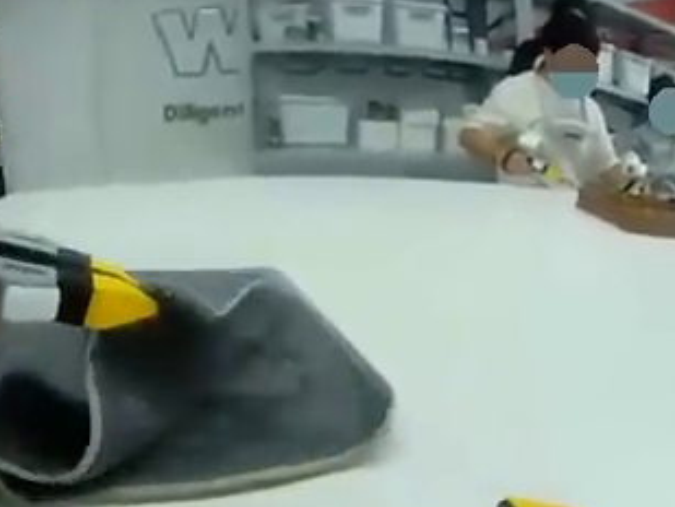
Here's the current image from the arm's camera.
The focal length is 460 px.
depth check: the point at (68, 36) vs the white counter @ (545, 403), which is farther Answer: the point at (68, 36)
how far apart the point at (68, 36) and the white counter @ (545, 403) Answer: 305 cm
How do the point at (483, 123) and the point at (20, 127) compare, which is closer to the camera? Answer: the point at (483, 123)
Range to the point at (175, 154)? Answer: 276 cm
